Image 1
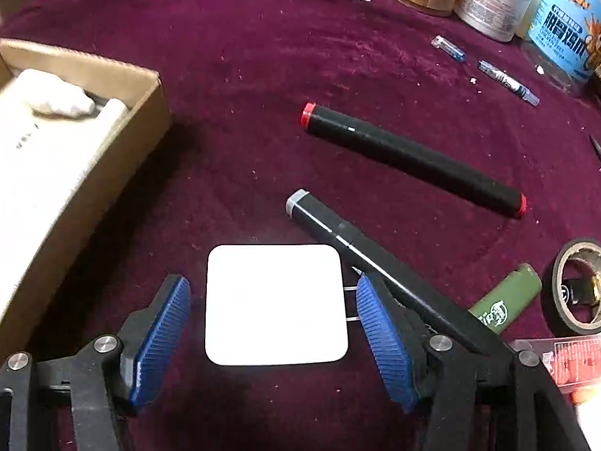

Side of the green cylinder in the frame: right.
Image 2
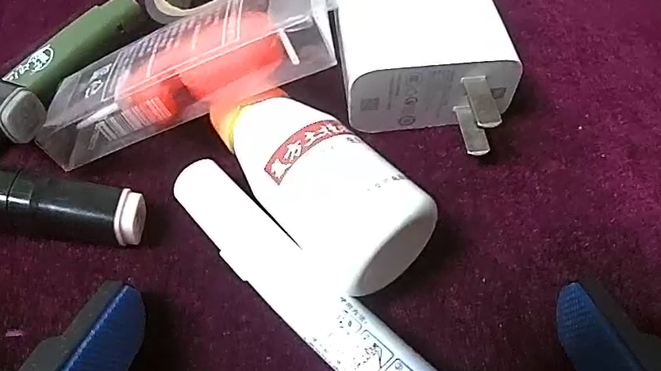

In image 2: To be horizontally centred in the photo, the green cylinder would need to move right.
